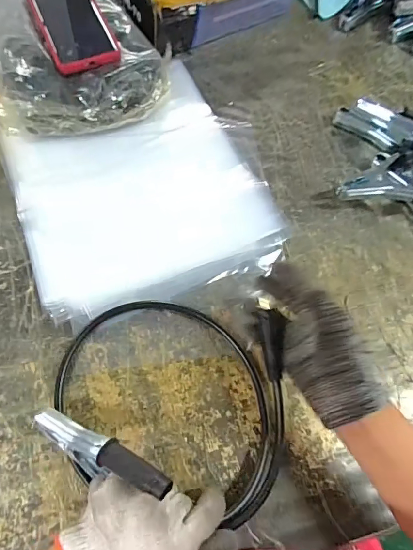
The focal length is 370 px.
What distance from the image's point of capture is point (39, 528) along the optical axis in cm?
30.3

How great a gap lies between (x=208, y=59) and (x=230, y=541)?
1.970ft

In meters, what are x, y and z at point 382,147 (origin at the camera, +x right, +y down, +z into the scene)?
(0.231, -0.166, 0.558)

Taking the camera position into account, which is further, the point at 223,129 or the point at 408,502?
the point at 223,129

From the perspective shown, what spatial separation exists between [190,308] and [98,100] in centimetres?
27.4

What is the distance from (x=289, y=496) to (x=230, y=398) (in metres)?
0.11

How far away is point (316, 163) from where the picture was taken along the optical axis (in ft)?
1.75

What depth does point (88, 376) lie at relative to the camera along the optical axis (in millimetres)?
370

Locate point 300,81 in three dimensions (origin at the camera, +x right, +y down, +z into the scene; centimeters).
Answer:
(12.8, -27.2, 59.2)

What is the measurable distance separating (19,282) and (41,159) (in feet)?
0.53

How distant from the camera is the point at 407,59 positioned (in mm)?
647

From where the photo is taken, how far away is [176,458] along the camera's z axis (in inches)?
13.69

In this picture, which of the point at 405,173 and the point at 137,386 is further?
the point at 405,173

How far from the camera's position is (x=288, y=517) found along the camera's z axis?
338mm

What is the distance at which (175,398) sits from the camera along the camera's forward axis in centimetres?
37.4

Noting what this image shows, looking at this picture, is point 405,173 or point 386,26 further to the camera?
point 386,26

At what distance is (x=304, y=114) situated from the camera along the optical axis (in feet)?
1.86

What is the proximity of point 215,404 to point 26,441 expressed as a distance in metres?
0.19

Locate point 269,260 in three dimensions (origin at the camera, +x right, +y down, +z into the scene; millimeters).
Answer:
(69, -13, 450)

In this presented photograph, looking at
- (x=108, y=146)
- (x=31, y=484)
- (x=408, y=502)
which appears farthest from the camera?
(x=108, y=146)

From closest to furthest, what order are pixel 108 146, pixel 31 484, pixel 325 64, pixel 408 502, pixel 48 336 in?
pixel 408 502 < pixel 31 484 < pixel 48 336 < pixel 108 146 < pixel 325 64

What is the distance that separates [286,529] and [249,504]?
0.05m

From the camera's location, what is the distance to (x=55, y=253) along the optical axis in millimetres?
420
